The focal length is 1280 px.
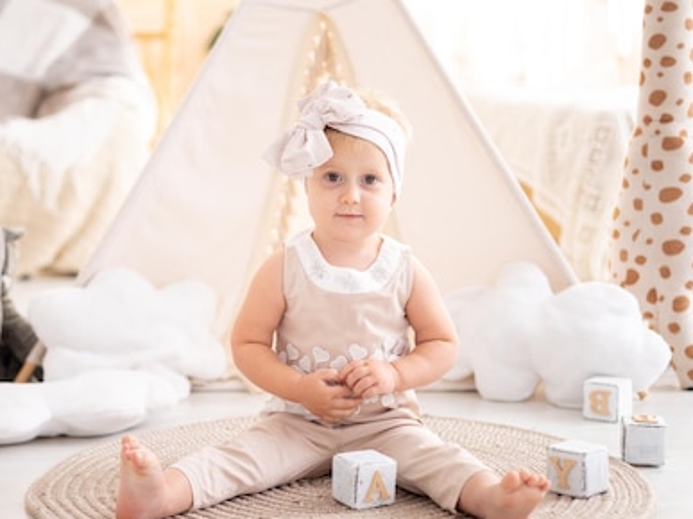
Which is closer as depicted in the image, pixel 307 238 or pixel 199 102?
pixel 307 238

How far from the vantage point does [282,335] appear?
5.87 feet

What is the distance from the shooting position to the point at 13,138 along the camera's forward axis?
379 cm

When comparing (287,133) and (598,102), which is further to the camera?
(598,102)

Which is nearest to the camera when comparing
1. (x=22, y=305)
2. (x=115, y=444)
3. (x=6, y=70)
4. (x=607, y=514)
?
(x=607, y=514)

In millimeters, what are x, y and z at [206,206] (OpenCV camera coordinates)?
(-279, -106, 2542)

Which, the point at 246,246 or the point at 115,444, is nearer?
the point at 115,444

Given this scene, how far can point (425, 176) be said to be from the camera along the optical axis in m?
2.52

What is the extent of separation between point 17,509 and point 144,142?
250 cm

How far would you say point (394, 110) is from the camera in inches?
71.3

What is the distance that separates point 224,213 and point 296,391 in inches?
36.5

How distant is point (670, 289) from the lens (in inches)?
93.8

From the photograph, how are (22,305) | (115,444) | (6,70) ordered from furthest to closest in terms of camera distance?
(6,70)
(22,305)
(115,444)

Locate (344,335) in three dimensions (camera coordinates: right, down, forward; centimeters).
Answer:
(0, 10, 175)

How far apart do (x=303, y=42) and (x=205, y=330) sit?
62 centimetres

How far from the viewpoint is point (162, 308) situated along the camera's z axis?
2416 mm

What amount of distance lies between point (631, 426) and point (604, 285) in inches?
19.9

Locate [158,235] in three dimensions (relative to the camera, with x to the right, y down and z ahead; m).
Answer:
(-0.37, -0.05, 2.52)

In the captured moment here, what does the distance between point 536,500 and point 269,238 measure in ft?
4.06

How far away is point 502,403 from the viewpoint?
2.33 metres

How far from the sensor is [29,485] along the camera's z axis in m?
1.76

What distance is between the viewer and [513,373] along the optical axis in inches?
92.2

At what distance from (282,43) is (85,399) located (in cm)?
90
